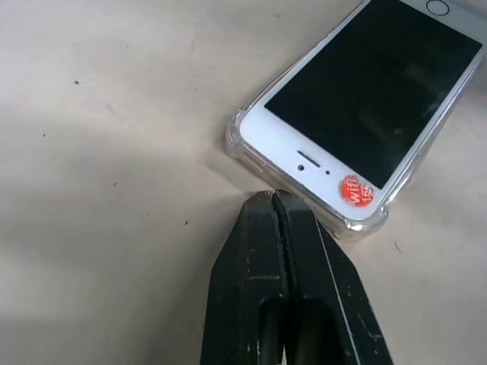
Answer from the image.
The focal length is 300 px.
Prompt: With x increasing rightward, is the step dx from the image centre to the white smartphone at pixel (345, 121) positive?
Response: yes

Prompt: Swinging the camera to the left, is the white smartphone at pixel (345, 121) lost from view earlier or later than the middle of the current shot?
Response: earlier

